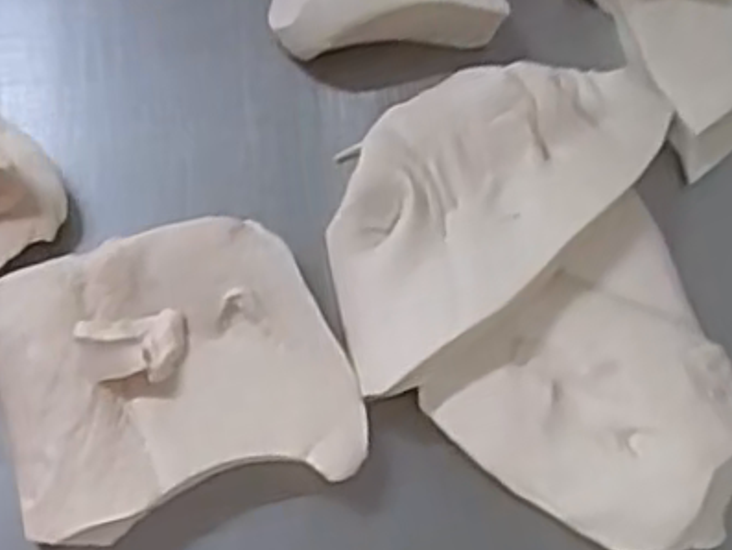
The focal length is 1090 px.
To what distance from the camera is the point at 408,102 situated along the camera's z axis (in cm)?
55.9

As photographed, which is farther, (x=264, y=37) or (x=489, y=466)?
(x=264, y=37)

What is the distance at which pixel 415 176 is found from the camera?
20.83 inches

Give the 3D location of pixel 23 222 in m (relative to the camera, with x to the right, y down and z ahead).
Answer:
(-0.167, -0.025, 0.520)

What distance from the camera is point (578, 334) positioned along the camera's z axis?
1.711 feet

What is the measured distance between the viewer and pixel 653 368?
523mm

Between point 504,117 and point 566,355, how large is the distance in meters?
0.12

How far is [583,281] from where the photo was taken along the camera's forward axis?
53.4cm

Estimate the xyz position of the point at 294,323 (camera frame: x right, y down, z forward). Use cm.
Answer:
(-3.4, 2.3, 51.9)

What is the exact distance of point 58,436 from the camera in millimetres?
480

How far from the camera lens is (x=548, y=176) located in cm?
54.5

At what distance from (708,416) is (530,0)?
254 millimetres

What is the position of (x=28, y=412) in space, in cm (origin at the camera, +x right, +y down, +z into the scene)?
(-15.1, 6.2, 48.0)

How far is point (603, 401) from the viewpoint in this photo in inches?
20.19

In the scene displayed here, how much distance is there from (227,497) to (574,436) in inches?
6.41

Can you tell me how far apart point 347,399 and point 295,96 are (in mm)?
172

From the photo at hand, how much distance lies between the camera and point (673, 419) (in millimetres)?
516

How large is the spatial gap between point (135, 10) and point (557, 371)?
299mm

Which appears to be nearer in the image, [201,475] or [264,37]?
[201,475]

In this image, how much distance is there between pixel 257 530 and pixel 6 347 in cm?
14.3

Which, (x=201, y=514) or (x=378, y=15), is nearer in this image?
(x=201, y=514)
